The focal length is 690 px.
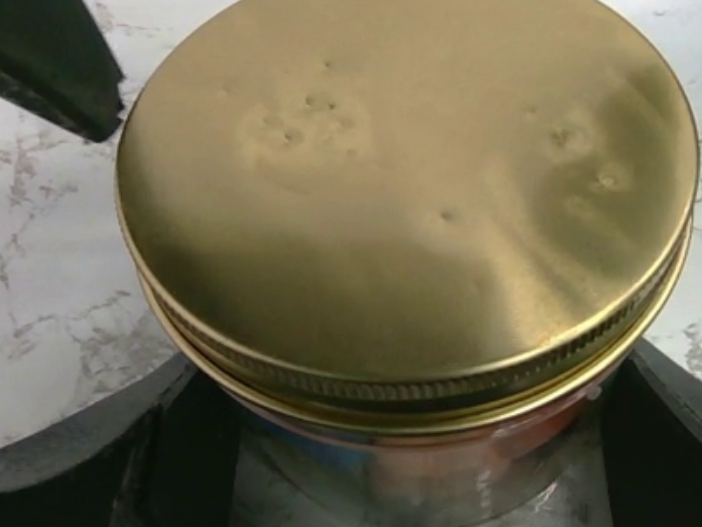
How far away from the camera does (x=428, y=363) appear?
0.075m

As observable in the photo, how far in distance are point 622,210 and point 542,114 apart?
19 mm

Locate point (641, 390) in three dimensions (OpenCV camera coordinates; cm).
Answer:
(4.8, 2.1, 10.8)

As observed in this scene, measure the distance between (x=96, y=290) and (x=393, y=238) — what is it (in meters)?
0.109

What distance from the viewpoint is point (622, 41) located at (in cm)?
10.0

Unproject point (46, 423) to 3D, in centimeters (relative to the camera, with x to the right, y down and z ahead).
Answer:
(-6.5, 3.4, 15.5)

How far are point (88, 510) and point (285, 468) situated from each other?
6.7 cm

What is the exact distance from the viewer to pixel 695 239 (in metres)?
0.162

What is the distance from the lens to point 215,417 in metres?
0.121

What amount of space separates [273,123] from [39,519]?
5.6 centimetres

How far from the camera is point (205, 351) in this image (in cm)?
8.9

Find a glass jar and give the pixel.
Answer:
(425, 473)

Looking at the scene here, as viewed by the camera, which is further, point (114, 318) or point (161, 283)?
point (114, 318)

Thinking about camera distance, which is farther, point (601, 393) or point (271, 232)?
point (601, 393)

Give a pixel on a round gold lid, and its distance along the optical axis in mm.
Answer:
(409,170), 91 mm

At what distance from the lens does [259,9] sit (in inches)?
4.48

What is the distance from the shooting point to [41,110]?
9.6cm

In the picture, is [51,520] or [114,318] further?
[114,318]

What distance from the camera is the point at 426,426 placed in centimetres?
8.2
